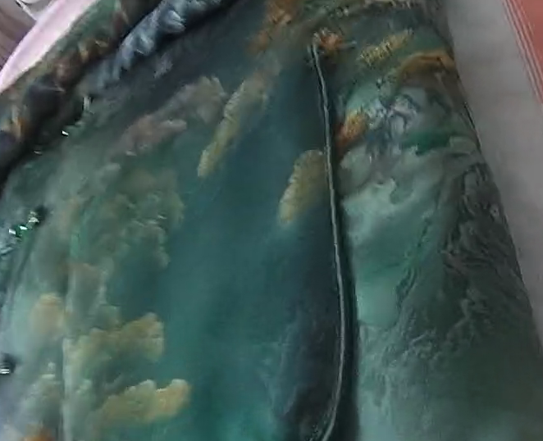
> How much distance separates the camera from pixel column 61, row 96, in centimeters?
Seen from the camera, pixel column 61, row 96 lies at a depth of 37.0 centimeters.
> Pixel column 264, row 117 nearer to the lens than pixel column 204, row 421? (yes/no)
no
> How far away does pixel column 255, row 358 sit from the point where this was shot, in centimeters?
Measured from the camera, pixel column 255, row 358 is 12.6 centimeters away.
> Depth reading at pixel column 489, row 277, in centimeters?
Pixel column 489, row 277 sits 9.4 centimeters from the camera.
